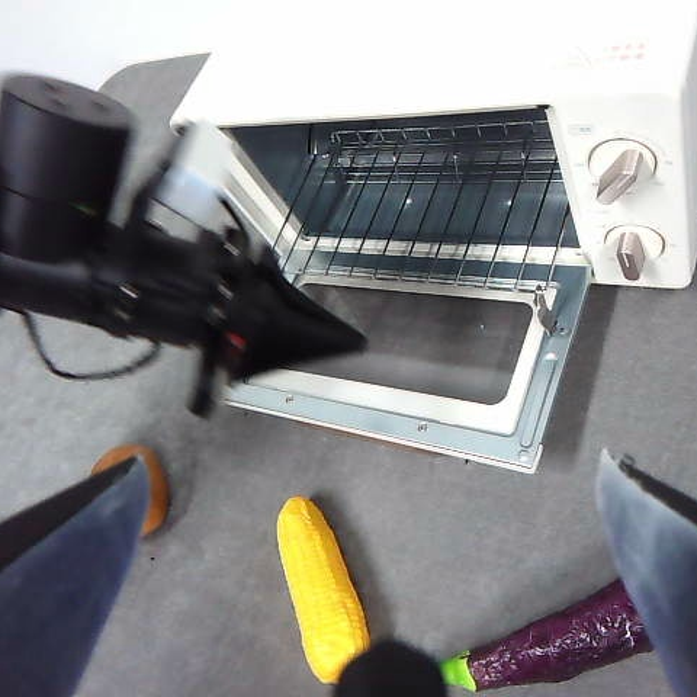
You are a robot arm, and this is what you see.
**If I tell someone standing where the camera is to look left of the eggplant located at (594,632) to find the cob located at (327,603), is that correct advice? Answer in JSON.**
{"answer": "yes"}

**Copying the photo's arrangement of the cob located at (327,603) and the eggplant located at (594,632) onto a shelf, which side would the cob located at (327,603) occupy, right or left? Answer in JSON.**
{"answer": "left"}

